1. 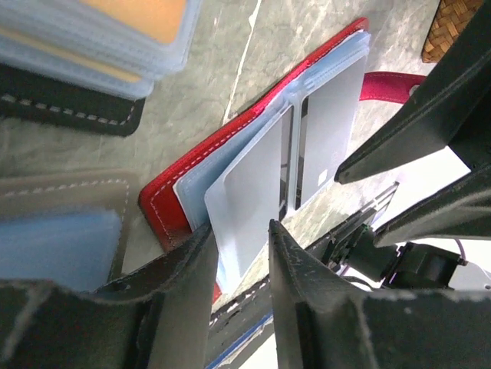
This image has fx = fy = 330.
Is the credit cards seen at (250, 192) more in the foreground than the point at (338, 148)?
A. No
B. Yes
B. Yes
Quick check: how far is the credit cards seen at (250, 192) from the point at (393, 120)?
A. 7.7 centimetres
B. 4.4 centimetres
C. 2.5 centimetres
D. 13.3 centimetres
A. 7.7 centimetres
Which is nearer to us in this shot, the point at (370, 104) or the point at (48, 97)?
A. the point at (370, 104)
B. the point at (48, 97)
B. the point at (48, 97)
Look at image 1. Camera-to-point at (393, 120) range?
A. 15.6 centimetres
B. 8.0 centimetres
A. 15.6 centimetres
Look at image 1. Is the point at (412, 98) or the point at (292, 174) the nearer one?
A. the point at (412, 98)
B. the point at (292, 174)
A. the point at (412, 98)
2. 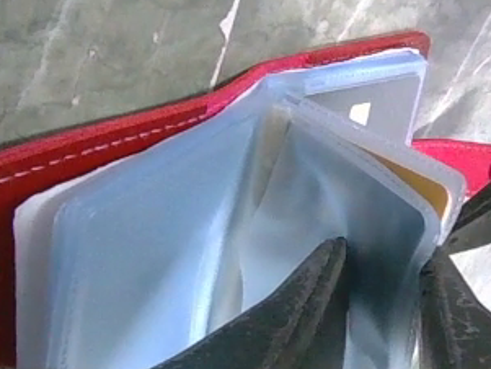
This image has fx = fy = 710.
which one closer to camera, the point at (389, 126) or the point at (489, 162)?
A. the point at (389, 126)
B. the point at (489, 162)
A. the point at (389, 126)
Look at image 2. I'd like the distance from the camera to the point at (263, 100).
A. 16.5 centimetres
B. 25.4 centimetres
A. 16.5 centimetres
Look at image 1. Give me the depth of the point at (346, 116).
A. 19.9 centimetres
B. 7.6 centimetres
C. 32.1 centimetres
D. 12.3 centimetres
A. 19.9 centimetres
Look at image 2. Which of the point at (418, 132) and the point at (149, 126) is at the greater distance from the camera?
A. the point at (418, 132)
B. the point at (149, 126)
A. the point at (418, 132)
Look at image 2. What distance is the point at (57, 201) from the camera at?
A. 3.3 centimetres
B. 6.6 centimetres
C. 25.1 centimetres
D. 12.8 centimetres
D. 12.8 centimetres
